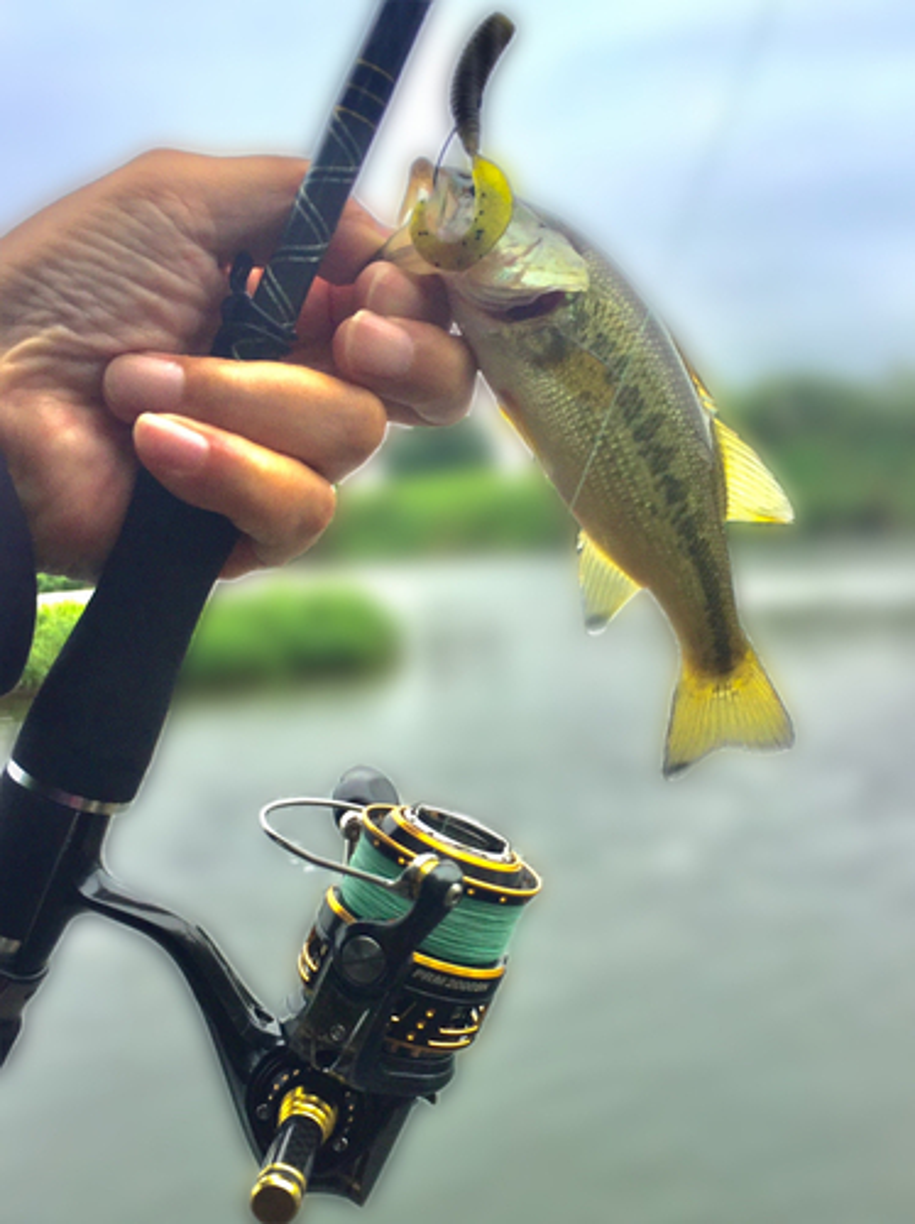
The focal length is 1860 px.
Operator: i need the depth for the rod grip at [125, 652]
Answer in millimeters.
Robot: approximately 429 mm
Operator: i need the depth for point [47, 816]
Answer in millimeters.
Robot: approximately 426 mm
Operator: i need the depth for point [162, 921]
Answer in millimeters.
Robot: approximately 436 mm
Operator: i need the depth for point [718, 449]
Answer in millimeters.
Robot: approximately 432 mm
